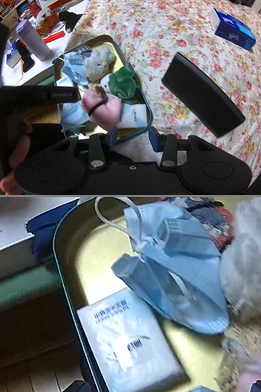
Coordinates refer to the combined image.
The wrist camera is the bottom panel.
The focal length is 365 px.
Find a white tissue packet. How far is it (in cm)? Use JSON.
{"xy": [132, 349], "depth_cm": 24.0}
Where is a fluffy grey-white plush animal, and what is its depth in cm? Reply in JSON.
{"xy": [259, 257], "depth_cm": 20.9}
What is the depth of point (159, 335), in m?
0.24
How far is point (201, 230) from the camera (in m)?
0.23
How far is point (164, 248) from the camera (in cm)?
21.3
